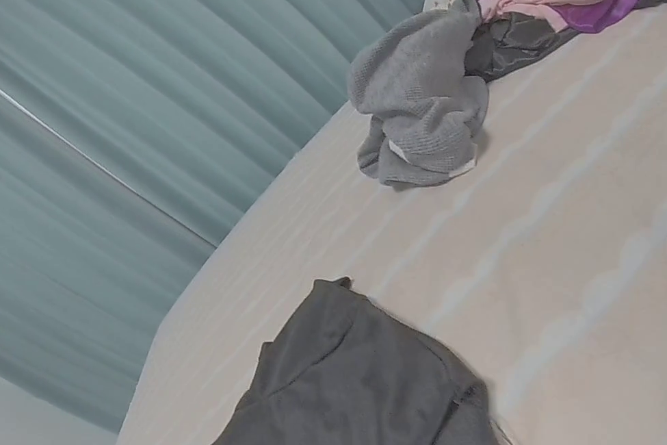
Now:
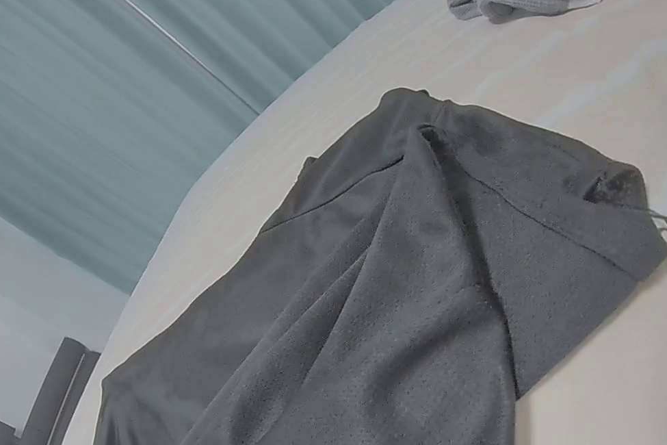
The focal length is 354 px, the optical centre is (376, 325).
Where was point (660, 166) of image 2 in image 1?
[503, 367]
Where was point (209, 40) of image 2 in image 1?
[159, 182]
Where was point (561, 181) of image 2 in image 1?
[437, 388]
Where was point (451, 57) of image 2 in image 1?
[365, 231]
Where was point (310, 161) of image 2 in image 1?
[266, 345]
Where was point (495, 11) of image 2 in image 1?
[393, 184]
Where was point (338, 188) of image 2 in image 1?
[292, 373]
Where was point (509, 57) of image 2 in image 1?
[406, 239]
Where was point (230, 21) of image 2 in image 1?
[176, 163]
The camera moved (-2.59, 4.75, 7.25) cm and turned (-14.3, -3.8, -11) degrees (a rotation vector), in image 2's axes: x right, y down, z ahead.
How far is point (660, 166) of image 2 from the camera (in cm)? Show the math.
In image 1: (503, 367)
Lens distortion: too large to triangulate
Estimated depth ≈ 9.8 cm
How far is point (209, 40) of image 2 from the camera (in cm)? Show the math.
In image 1: (159, 182)
Lens distortion: too large to triangulate
Estimated depth ≈ 109.5 cm
